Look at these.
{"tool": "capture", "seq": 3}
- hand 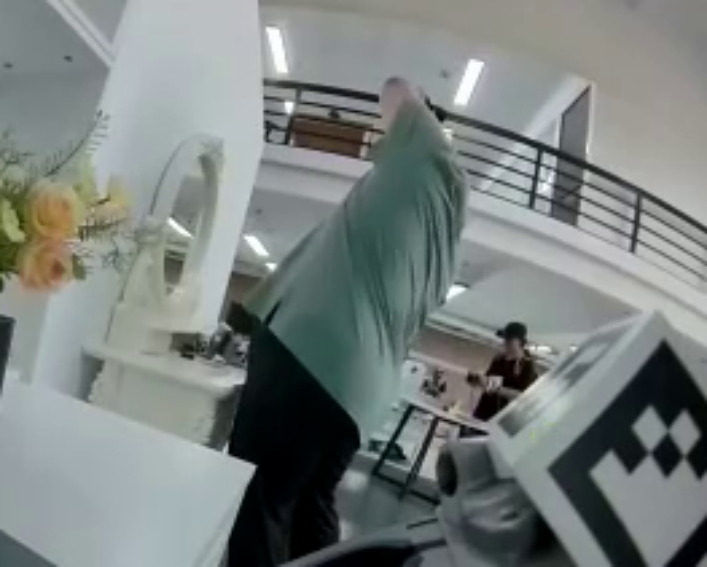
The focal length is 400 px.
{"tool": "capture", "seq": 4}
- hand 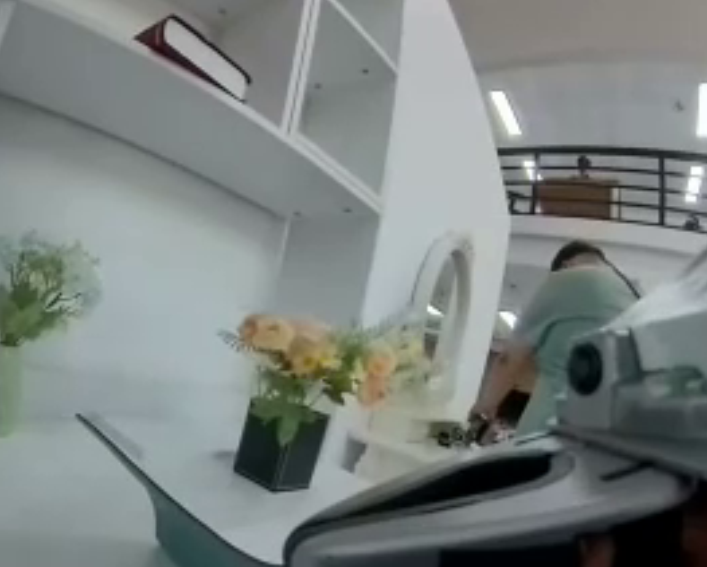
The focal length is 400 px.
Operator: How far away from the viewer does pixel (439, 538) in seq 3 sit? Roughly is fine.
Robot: roughly 142 millimeters
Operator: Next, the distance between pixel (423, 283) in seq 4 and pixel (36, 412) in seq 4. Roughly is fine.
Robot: roughly 1401 millimeters
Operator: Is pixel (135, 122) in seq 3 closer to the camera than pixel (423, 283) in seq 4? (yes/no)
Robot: yes
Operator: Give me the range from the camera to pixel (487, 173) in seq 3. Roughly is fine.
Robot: roughly 4964 millimeters
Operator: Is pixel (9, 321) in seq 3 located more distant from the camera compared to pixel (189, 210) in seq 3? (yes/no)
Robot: no
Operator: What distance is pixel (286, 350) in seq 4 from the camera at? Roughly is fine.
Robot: roughly 441 millimeters
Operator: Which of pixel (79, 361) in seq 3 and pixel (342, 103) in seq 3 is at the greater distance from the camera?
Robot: pixel (342, 103) in seq 3
